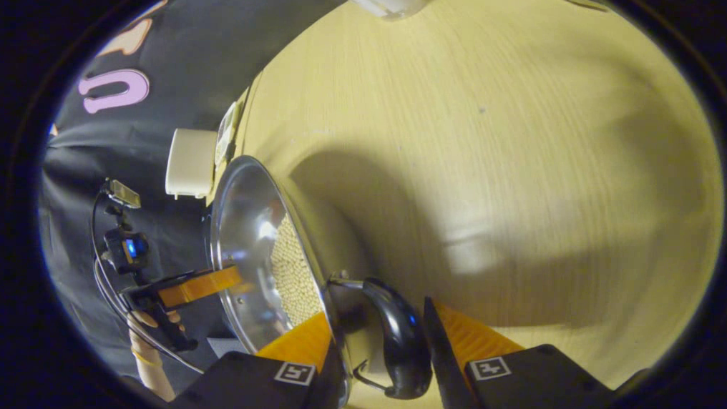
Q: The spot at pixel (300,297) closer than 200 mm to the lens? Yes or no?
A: No
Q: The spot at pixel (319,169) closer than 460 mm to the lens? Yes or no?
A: Yes
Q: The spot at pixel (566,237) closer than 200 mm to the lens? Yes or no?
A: Yes
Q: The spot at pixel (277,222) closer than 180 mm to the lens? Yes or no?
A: No
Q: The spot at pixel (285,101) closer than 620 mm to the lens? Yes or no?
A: Yes
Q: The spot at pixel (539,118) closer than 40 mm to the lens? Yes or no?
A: No
